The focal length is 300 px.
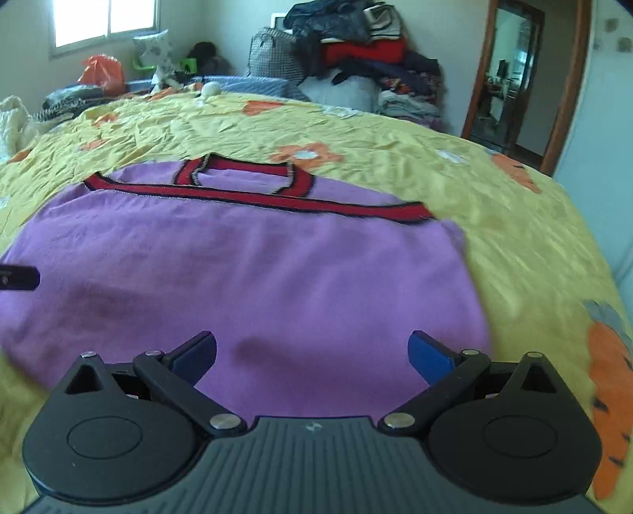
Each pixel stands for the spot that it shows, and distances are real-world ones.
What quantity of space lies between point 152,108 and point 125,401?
819 mm

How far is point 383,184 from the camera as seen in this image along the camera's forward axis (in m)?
0.354

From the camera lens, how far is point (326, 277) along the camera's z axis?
216 mm

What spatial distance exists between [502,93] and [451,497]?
14.413 ft

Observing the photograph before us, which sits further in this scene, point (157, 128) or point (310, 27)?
point (310, 27)

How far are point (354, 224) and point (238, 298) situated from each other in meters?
0.130

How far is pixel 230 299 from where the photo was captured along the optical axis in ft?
0.629

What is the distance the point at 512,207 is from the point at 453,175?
0.339 feet

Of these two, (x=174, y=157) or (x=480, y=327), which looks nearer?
(x=480, y=327)

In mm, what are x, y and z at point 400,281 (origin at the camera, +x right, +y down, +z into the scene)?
(63, 18, 219)

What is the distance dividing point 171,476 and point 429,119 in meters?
2.182

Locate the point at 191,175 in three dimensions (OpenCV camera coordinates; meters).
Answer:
(-0.148, -0.098, 0.323)

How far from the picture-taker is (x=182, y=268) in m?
0.210

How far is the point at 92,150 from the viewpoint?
0.417 metres

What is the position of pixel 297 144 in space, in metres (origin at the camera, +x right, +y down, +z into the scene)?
(-0.029, -0.175, 0.439)

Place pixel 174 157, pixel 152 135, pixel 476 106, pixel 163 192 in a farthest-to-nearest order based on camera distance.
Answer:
pixel 476 106 → pixel 152 135 → pixel 174 157 → pixel 163 192

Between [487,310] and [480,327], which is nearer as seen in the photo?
[480,327]

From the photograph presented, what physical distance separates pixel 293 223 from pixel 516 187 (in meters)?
0.402

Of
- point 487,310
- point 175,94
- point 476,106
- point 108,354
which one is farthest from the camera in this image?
point 476,106

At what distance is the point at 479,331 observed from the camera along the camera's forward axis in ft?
0.572

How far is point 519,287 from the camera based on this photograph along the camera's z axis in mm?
229

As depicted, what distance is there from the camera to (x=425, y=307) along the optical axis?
7.78 inches

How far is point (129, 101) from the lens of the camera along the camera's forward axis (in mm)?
688
